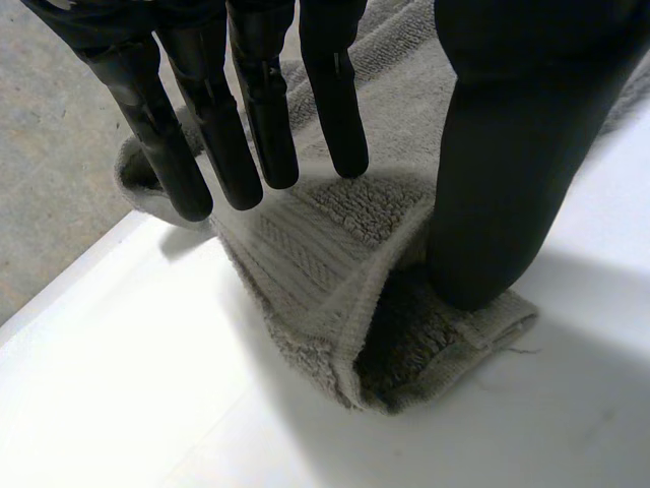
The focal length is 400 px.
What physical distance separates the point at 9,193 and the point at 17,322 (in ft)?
0.564

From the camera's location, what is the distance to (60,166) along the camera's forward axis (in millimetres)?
548

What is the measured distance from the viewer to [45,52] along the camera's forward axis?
513 millimetres

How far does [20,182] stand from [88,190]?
3.12 inches

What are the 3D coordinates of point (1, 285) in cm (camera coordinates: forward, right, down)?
(54.8, -45.0, 5.2)

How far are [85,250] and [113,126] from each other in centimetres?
18.6

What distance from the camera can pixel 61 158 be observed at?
547 millimetres

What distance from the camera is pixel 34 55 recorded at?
50.8 cm

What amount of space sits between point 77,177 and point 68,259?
12.1cm

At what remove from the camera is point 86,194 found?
0.571 m

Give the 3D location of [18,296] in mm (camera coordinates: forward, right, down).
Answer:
(560, -435, 69)

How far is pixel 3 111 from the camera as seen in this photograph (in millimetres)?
506

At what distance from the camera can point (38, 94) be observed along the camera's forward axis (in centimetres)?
51.9

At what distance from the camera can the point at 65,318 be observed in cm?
36.5

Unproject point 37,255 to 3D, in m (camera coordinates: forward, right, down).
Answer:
(0.560, -0.409, 0.012)

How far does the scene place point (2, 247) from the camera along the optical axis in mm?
539
